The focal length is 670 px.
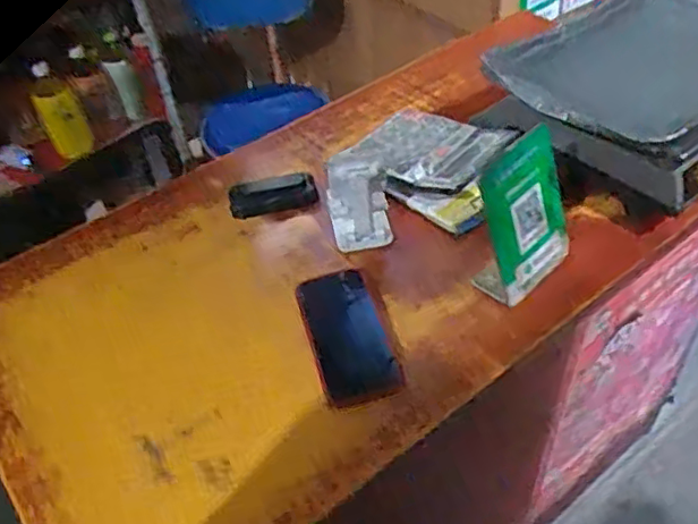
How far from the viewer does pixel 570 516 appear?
4.751 feet

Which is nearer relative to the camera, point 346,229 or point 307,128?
point 346,229

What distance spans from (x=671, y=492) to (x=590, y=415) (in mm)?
642

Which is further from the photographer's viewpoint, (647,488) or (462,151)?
(647,488)

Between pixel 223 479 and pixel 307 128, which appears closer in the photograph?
pixel 223 479

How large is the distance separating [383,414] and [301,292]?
7.27 inches

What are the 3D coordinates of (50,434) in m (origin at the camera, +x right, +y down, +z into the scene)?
(-0.291, 0.168, 0.656)

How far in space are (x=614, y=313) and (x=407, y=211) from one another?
28.8cm

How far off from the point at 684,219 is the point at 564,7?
75.8 cm

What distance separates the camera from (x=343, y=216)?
2.648 ft

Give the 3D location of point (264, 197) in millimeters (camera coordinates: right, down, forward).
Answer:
(-107, -81, 856)

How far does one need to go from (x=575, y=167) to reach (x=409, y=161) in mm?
202

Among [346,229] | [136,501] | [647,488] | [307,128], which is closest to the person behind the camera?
[136,501]

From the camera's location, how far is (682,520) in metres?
1.486

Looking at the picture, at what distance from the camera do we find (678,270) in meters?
0.909

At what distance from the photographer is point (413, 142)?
0.886 metres

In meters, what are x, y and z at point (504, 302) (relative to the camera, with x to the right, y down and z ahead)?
(0.169, 0.044, 0.731)

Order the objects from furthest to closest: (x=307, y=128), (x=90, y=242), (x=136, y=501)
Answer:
(x=307, y=128) > (x=90, y=242) > (x=136, y=501)

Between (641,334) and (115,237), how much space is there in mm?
750

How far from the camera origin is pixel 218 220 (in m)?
0.849

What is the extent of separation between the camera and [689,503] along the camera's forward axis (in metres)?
1.505

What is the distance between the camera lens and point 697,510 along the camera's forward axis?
1.494 metres

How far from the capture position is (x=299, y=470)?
60.9 cm
